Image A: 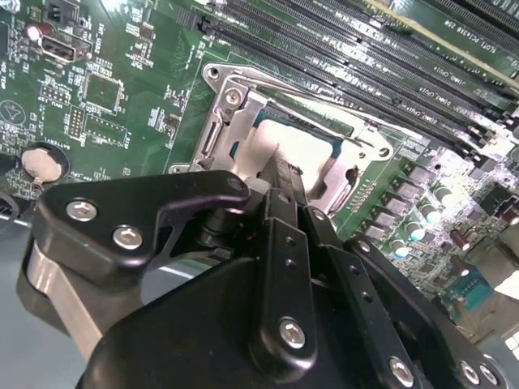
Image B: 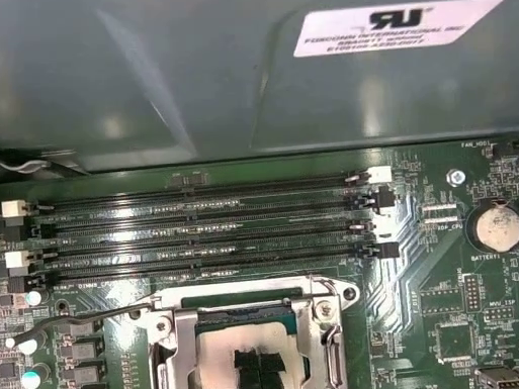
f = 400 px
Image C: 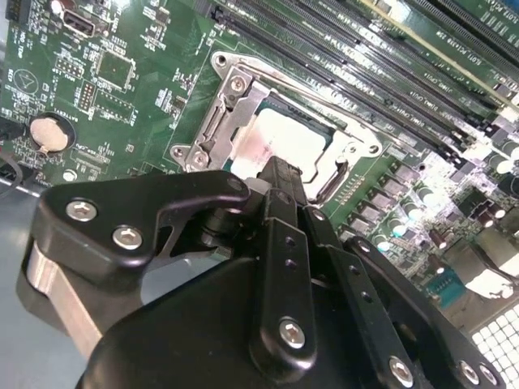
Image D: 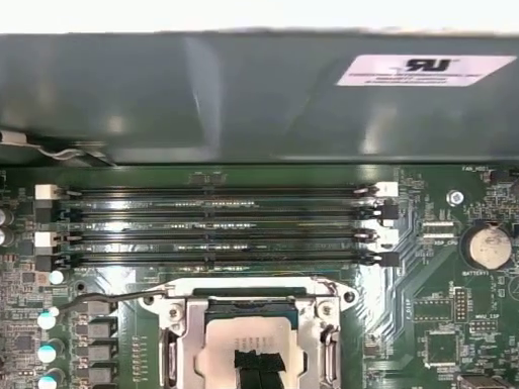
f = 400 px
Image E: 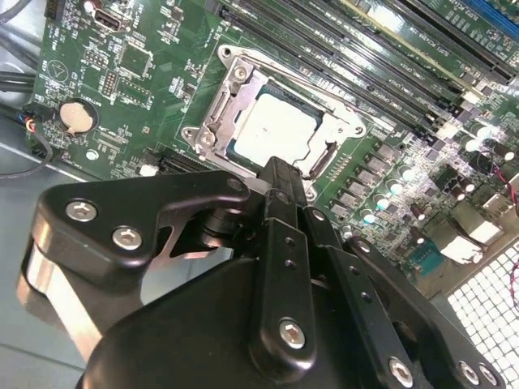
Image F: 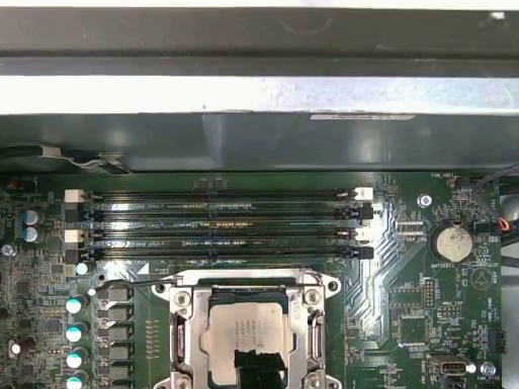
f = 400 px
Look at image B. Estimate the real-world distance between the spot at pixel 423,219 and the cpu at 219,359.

4.3 inches

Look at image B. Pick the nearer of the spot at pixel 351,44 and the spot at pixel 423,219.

The spot at pixel 351,44

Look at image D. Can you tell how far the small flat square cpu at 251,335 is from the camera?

7.0 inches

